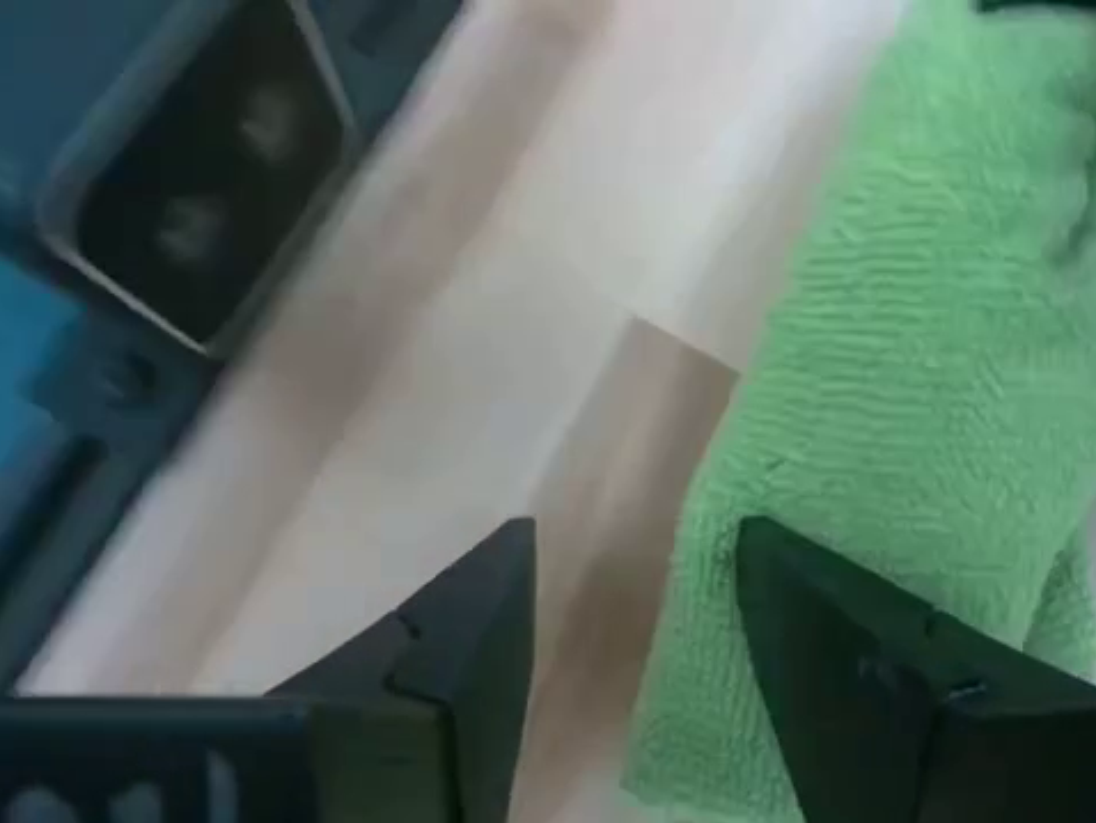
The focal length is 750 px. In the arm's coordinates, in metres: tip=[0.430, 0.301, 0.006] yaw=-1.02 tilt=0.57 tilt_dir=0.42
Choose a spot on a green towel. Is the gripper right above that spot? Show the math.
Green towel: pixel (927, 420)
Going straight down, the gripper lands at: (609, 548)
Error right in the image ≈ 0.042 m
Error up in the image ≈ 0.017 m
Image right, in the arm's axes = (cos(yaw), sin(yaw)) = (cos(-1.02), sin(-1.02)) = (0.523, -0.852)
Image up, in the arm's axes = (-sin(yaw), cos(yaw)) = (0.852, 0.523)
Move = error right × image right + error up × image up = 0.042 × (0.523, -0.852) + 0.017 × (0.852, 0.523) = (0.036, -0.027) m
New position = tip + move = (0.430, 0.301) + (0.036, -0.027) = (0.466, 0.274) m
Length of the move = √(0.036² + (-0.027)²) = 0.045 m
Lined up (within 0.02 m)? 0.045 ≥ 0.02, so no
